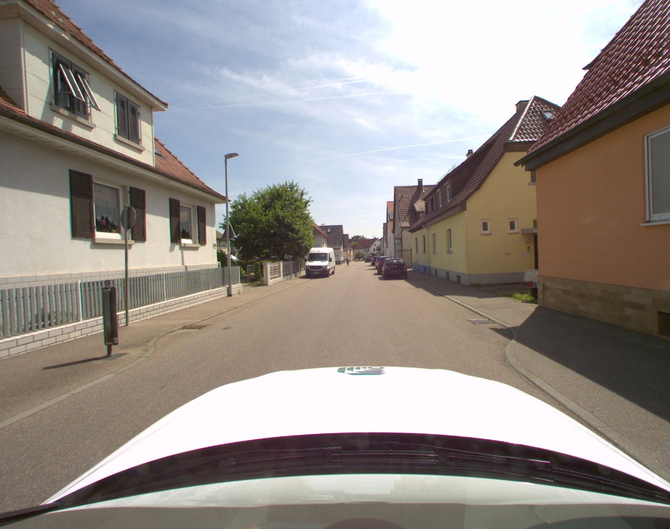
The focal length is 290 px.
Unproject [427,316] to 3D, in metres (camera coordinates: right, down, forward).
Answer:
(2.37, 1.30, 7.25)

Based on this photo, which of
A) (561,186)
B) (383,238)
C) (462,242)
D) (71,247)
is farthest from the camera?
(383,238)

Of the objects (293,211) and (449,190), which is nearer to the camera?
(449,190)

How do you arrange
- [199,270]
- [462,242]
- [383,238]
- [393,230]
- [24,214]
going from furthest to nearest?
[383,238] > [393,230] > [462,242] > [199,270] > [24,214]

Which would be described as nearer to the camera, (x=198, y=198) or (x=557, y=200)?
(x=557, y=200)

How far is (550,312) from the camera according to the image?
6332mm

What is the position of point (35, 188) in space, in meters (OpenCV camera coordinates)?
(-6.64, -1.69, 6.99)

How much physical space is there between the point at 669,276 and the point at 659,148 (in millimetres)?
1965

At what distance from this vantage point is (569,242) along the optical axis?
6.12 meters

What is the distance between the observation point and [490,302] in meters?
8.27

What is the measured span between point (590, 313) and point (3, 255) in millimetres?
11937

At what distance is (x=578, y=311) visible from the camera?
5898 millimetres

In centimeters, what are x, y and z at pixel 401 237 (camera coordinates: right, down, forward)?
(854, -333, 3588)

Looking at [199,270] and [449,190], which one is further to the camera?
[449,190]

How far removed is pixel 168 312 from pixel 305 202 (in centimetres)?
1851

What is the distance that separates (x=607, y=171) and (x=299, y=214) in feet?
69.2

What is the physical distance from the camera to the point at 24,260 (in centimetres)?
673

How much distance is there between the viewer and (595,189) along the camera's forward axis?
5.28 meters

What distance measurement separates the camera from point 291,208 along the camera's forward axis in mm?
24521

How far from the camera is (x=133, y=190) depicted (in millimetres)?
9644

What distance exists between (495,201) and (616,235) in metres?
8.42

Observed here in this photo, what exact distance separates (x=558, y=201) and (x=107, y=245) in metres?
11.9

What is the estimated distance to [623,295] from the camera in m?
4.76
